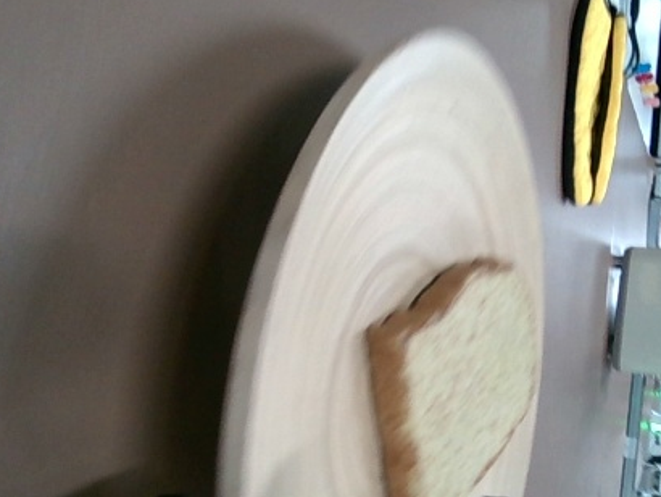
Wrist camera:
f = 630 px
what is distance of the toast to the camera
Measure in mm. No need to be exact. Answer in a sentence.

The range from the camera to the toast is 298 mm.

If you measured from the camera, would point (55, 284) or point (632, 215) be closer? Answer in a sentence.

Of point (55, 284) and point (632, 215), the camera is closer to point (55, 284).

